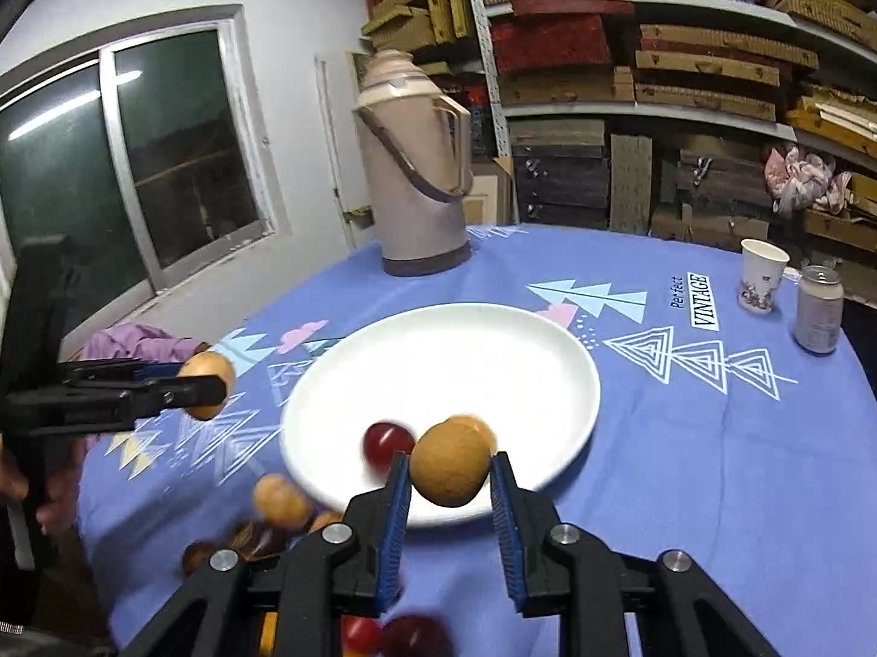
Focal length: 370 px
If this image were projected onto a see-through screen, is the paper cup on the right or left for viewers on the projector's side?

right

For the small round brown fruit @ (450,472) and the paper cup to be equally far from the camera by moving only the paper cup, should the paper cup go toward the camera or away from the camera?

toward the camera

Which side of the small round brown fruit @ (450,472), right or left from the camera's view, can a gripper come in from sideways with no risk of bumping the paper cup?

left

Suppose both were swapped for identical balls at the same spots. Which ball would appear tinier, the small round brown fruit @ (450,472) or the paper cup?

the paper cup

